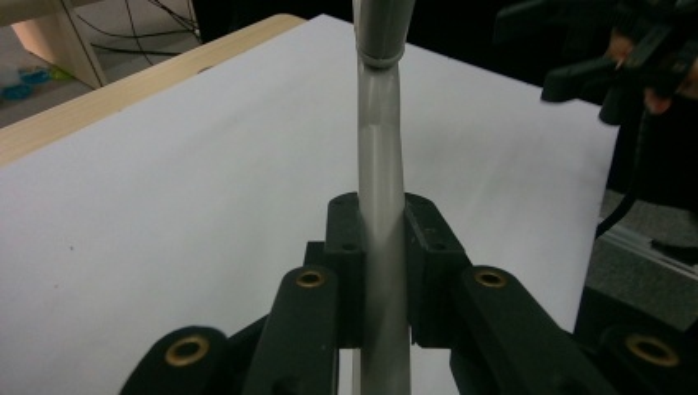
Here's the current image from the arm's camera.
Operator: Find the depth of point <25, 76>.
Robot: 1487 millimetres.
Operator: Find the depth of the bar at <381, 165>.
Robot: 112 millimetres.
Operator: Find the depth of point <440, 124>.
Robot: 440 millimetres.
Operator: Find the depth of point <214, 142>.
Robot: 383 millimetres.
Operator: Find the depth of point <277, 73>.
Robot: 490 millimetres.
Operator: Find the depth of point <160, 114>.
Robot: 407 millimetres.
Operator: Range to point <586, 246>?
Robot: 331 millimetres.
